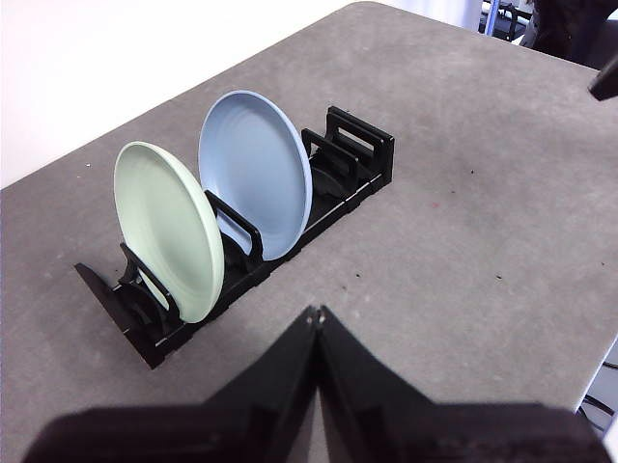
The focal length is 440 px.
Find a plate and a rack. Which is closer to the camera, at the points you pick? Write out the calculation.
Plate: at (168, 222), depth: about 48.9 cm
Rack: at (351, 159), depth: about 56.5 cm
Compare the depths: 48.9 < 56.5
Closer to the camera: plate
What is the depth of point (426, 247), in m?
0.55
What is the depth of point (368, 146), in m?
0.66
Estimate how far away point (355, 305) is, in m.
0.50
